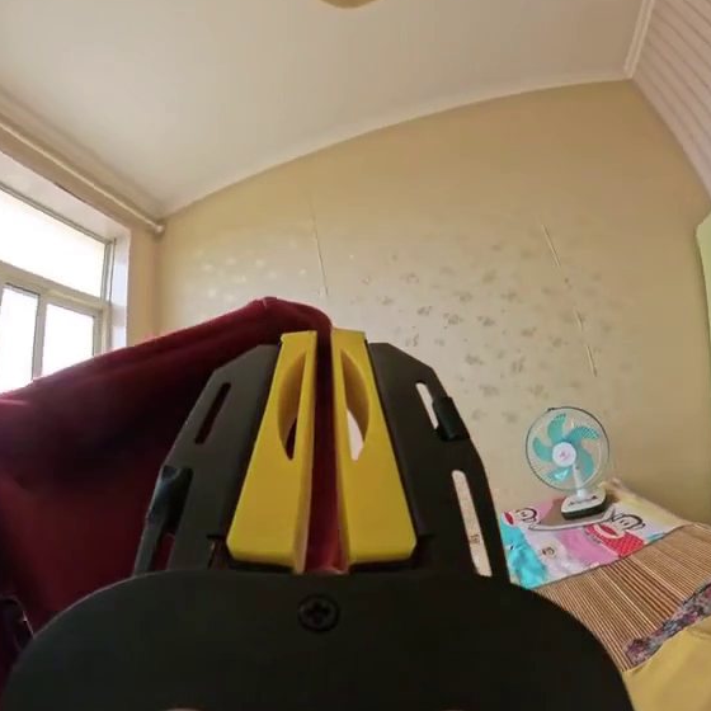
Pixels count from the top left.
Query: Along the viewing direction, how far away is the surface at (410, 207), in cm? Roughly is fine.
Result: The camera is 195 centimetres from the surface at (410, 207).
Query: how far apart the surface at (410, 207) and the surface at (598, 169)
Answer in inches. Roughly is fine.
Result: Estimated: 48 inches.
